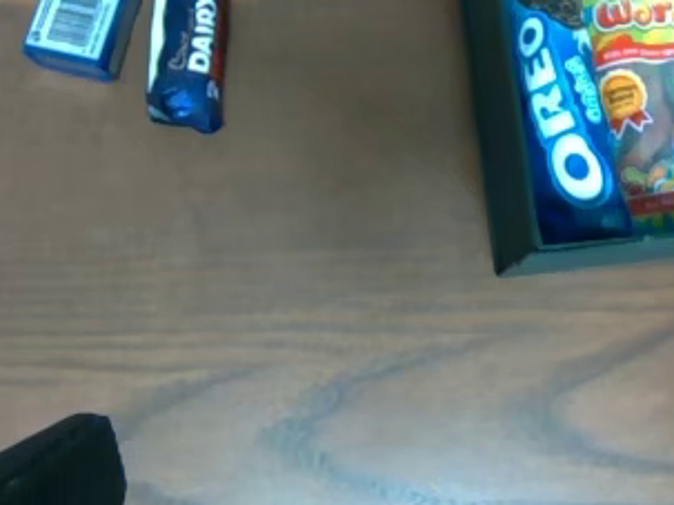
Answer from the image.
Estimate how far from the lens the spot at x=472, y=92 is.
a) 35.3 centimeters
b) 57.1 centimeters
a)
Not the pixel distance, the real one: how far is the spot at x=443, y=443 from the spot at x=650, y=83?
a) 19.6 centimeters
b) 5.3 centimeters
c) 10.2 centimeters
a)
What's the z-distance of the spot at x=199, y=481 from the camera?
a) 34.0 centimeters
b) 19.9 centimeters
a)
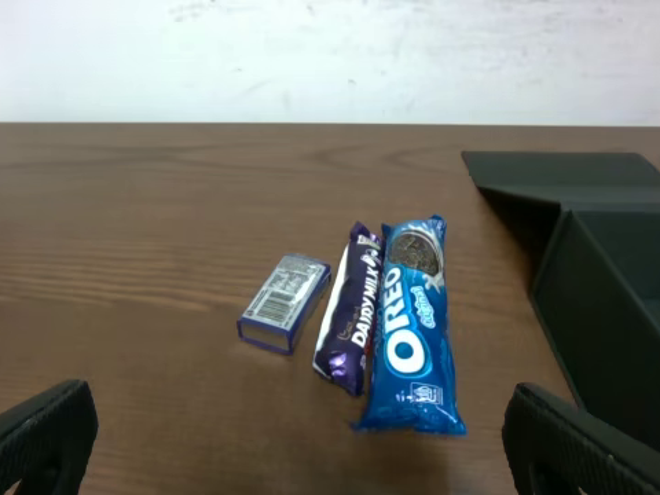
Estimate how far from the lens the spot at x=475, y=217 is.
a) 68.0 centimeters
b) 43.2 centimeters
b)
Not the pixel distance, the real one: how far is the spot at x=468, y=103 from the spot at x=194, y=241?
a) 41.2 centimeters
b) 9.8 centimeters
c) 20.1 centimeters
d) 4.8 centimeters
a)
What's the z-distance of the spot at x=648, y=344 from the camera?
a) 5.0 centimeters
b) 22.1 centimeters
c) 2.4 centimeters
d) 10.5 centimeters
b)
